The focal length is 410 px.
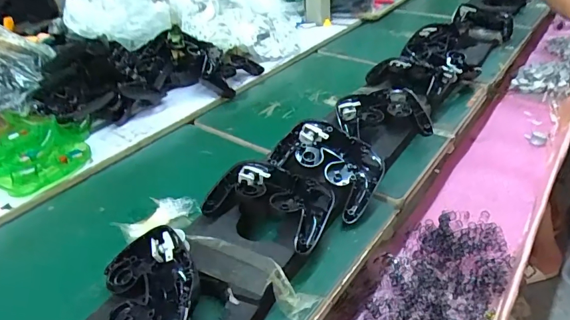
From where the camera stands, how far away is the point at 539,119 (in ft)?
2.827

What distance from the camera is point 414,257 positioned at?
0.559 metres

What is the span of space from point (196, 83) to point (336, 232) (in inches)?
18.95

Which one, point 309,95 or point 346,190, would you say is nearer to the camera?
point 346,190

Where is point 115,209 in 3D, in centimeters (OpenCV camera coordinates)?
(-22.7, 6.6, 55.1)

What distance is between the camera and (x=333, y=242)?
1.567 ft

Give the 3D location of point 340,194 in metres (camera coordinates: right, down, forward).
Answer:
(0.067, 0.042, 0.499)

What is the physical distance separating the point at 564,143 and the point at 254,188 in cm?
57.6

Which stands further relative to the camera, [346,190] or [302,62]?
[302,62]

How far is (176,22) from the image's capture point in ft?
3.078

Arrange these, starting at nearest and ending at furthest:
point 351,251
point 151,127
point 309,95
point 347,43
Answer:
point 351,251 < point 151,127 < point 309,95 < point 347,43

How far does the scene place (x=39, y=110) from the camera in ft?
2.302

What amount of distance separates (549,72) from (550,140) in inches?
10.95

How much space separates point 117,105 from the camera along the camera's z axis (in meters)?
0.735

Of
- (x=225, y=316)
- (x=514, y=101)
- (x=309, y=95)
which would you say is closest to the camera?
(x=225, y=316)

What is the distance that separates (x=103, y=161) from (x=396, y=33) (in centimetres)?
88.0

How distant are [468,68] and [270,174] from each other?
19.78 inches

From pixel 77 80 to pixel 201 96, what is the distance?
220 millimetres

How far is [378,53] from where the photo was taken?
3.644 ft

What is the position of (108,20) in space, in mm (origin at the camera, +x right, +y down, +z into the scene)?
(-336, -266, 782)

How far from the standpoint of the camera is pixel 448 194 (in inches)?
26.67

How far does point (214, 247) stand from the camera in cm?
44.0

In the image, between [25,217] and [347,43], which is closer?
[25,217]
